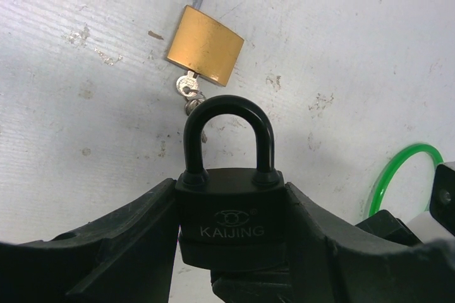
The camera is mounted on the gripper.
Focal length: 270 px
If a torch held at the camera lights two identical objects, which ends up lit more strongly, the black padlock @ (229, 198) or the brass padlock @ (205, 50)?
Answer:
the black padlock
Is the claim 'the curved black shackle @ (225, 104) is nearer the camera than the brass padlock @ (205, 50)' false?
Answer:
no
